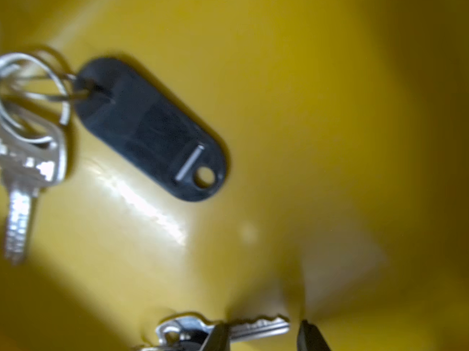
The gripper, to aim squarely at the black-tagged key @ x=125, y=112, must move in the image up.
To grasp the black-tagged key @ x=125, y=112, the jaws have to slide left.
